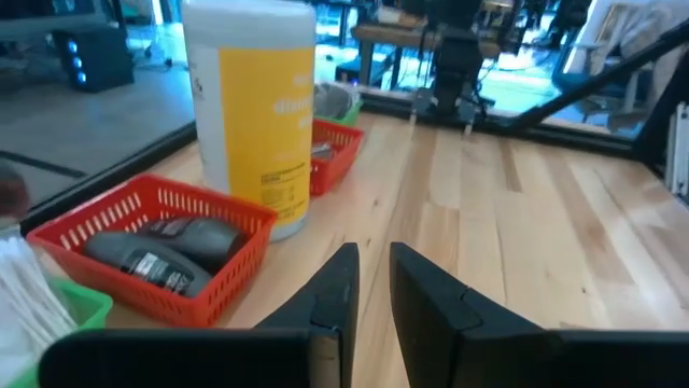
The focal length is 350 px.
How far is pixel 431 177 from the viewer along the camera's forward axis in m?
0.51

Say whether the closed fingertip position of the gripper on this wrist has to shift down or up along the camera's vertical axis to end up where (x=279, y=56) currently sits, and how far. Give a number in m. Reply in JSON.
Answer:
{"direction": "up", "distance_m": 0.127}

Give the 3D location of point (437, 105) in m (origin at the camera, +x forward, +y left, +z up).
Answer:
(0.680, -0.177, 0.181)

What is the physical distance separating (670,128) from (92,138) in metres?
2.96

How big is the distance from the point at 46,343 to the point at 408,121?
0.63 m

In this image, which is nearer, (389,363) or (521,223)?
(389,363)

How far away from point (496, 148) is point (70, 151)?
2.63m

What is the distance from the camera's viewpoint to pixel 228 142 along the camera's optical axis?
293mm

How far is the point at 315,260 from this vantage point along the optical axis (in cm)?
34.4

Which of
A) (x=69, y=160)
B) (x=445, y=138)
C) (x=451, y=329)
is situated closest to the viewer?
(x=451, y=329)

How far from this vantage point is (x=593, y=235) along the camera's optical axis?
1.361 ft

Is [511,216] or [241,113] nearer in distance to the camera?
[241,113]

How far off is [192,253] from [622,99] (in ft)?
9.27

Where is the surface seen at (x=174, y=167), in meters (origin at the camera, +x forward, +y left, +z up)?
(0.470, 0.233, 0.041)

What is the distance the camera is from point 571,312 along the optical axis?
0.31 m

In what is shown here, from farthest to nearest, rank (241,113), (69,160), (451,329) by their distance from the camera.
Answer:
(69,160) → (241,113) → (451,329)

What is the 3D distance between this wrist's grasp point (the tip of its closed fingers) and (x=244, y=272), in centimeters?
20.8

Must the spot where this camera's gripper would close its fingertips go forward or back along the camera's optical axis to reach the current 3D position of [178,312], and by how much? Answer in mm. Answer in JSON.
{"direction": "forward", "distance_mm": 126}

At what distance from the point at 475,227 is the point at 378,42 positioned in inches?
65.77

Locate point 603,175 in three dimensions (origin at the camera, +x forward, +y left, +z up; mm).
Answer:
(560, -416, 37)

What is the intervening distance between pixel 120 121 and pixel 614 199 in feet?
10.20

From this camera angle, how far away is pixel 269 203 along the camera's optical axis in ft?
1.09

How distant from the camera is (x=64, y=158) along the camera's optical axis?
2156 millimetres

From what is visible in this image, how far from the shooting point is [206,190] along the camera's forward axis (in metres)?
0.33

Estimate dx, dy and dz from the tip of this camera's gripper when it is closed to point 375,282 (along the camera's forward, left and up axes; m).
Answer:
(0.215, -0.016, -0.060)

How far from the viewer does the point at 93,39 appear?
118.88 inches

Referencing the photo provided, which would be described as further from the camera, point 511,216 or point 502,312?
point 511,216
